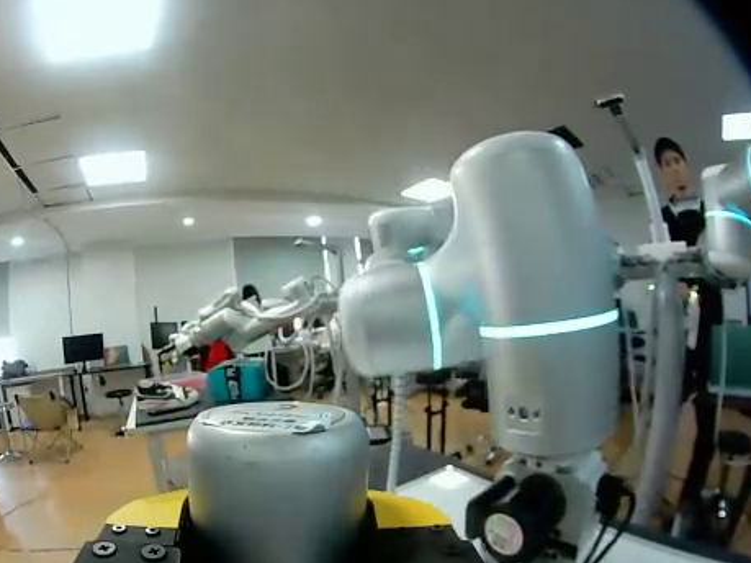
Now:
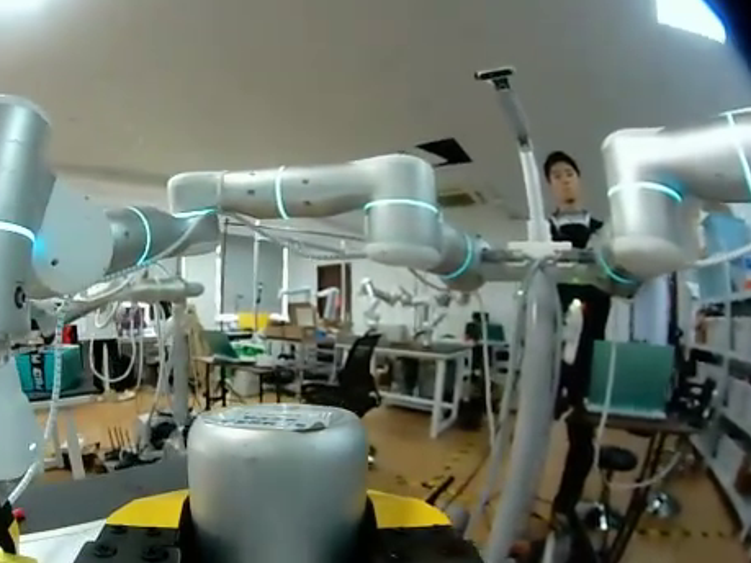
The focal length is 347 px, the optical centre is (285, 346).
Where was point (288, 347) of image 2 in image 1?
hidden
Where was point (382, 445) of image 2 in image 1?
hidden
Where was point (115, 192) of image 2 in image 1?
[255, 211]
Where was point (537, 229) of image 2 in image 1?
[658, 232]
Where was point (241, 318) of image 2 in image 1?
hidden
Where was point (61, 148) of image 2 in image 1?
[196, 175]
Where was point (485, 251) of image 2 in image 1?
[623, 257]
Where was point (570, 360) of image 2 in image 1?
[692, 347]
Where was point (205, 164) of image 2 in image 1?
[340, 176]
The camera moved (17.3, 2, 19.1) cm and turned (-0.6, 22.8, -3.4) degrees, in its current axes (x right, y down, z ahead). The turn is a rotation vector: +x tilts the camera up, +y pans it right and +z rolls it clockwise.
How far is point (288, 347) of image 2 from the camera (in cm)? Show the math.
Match in image 1: hidden, so can't triangulate
Depth ≈ 445.6 cm
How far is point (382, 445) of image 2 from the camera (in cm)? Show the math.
Match in image 1: hidden, so can't triangulate
Depth ≈ 261.3 cm
